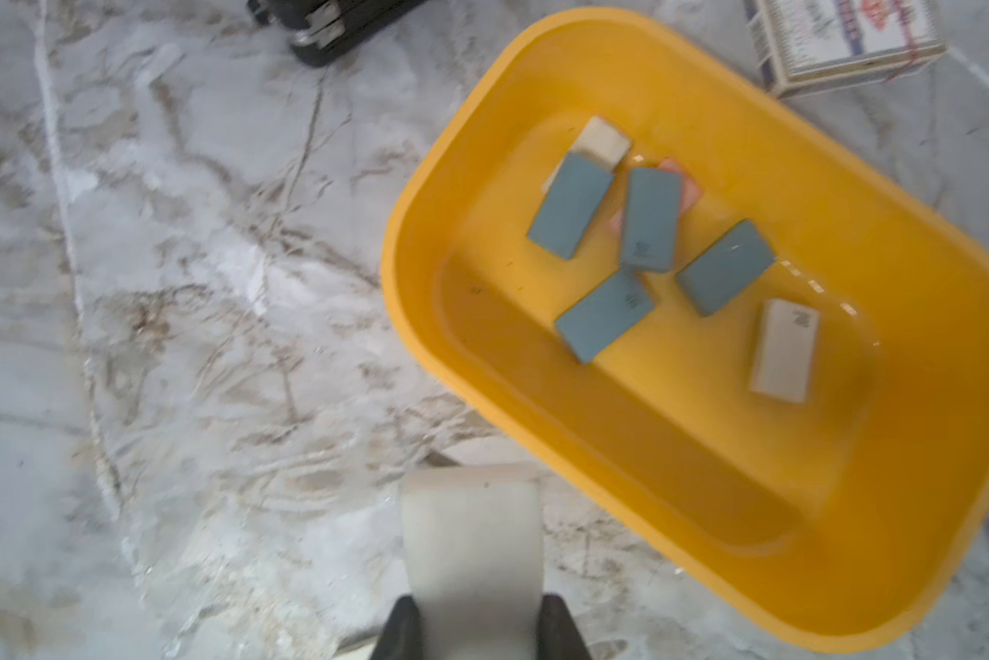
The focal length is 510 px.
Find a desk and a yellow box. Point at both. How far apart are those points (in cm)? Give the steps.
Desk: at (81, 354), depth ≈ 25.6 cm
Yellow box: at (706, 463), depth ≈ 24.7 cm
Difference in the image plane ≈ 31.6 cm
Depth difference = 25.6 − 24.7 = 0.9 cm
Distance = √(difference in the image plane² + depth difference²) = √(31.6² + 0.9²) = 31.6 cm
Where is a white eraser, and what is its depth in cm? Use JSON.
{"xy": [469, 550], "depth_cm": 8.6}
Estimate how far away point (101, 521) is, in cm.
24.7
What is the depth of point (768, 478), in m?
0.246
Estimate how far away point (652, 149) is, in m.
0.258
